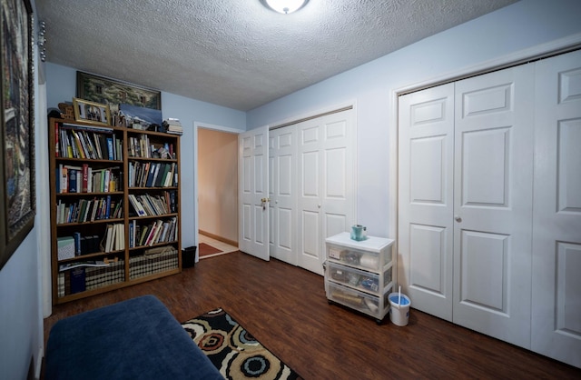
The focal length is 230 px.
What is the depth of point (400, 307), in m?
1.949
